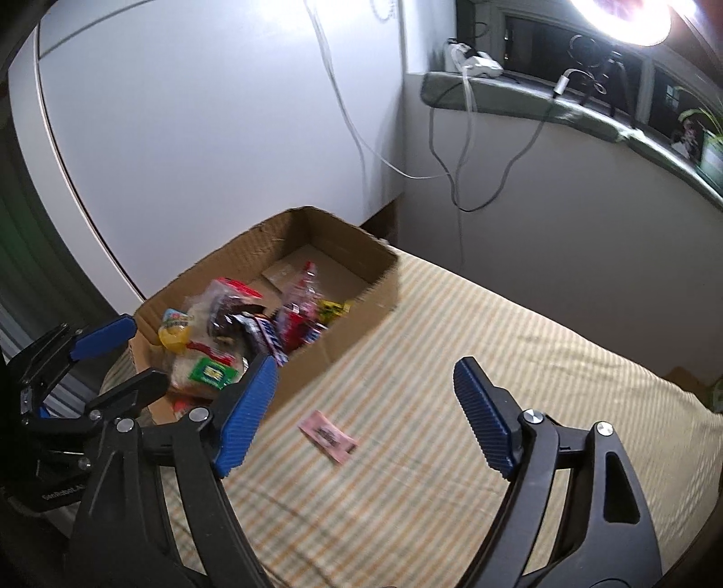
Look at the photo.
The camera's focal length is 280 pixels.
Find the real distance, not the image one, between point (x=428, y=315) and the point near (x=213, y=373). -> 21.1 cm
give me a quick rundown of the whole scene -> A table with a striped cloth holds an open cardboard box of assorted wrapped items, with one small pink packet lying outside it. Black gripper parts with blue pads come in from the left and the bottom. Behind the table are pale walls, hanging cables and a windowsill with a bright light above it.
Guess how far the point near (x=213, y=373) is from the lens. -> 19.8 cm
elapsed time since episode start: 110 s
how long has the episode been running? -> It's been running for 110 s.
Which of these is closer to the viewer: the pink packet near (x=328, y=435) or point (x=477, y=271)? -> the pink packet near (x=328, y=435)
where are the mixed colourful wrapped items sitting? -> They're inside the open cardboard box on the table.
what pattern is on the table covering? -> Stripes
